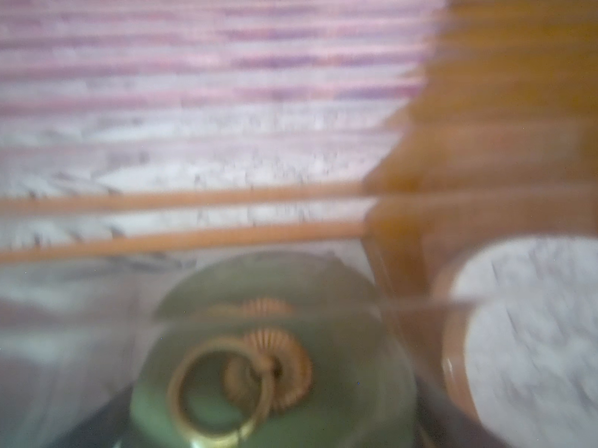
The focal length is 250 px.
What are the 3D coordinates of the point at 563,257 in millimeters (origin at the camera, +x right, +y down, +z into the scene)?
(190, 23, 205)

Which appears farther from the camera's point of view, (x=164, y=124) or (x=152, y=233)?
(x=164, y=124)

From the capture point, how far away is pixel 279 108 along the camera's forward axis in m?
0.256

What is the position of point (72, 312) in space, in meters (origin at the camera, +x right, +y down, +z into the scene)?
(-0.150, 0.055, 0.151)

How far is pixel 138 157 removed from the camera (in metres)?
0.212

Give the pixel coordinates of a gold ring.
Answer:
(270, 369)

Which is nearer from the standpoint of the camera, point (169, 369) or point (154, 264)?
point (169, 369)

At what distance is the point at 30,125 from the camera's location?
22.1cm

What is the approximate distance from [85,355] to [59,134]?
0.201m

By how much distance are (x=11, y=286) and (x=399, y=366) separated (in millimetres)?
240

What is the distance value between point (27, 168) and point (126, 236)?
0.401 feet

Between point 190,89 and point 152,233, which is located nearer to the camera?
point 152,233

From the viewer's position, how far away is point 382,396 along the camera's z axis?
7.9cm

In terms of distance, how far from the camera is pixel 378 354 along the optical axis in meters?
0.087

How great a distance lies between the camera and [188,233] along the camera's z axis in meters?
0.184

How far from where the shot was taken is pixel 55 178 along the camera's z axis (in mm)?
195

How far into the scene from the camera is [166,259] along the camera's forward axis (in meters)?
0.174

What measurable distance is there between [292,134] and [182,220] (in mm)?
125
